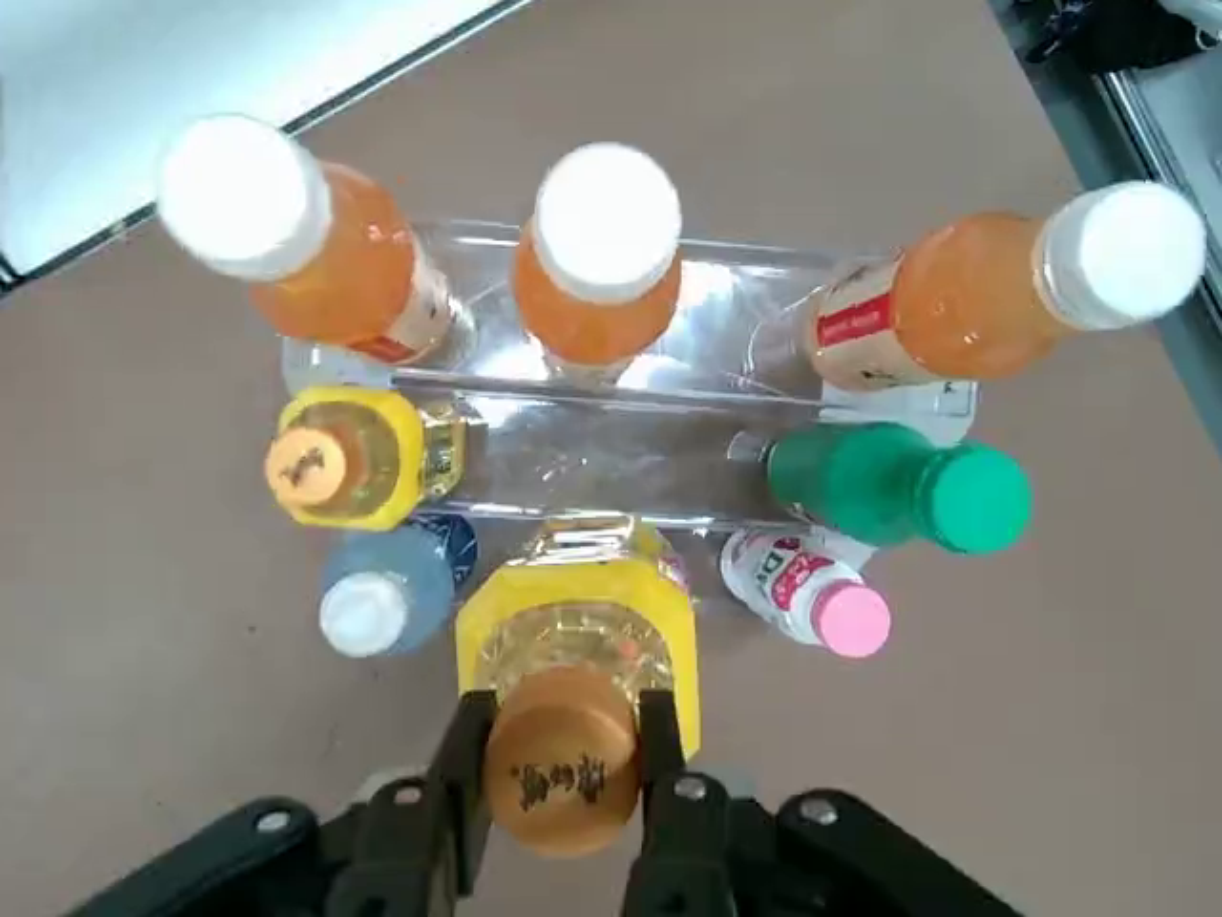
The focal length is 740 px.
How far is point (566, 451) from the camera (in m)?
0.53
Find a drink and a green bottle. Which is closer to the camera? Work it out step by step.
Drink: at (978, 300), depth ~ 26.6 cm
Green bottle: at (875, 482), depth ~ 35.5 cm
Depths: 26.6 < 35.5
Closer: drink
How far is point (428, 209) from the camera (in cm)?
56.7
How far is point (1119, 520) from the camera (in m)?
0.62
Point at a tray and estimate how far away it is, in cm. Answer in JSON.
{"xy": [663, 444], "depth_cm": 53.8}
